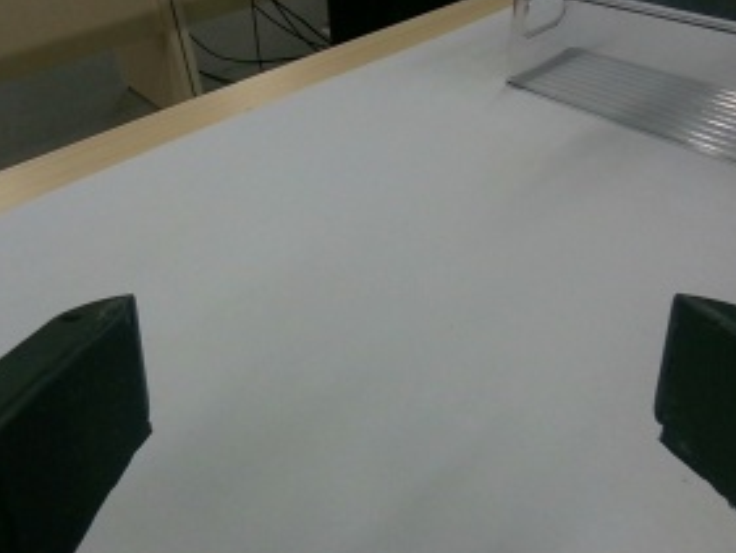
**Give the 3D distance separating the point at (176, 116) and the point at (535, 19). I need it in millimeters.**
Approximately 291 mm.

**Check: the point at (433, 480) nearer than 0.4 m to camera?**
yes

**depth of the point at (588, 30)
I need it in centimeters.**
40.5 cm or so.

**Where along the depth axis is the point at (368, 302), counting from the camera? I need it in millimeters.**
274 mm, roughly.

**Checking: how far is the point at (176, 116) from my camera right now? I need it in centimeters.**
Approximately 47.0 cm.

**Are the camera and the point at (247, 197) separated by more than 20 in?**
no

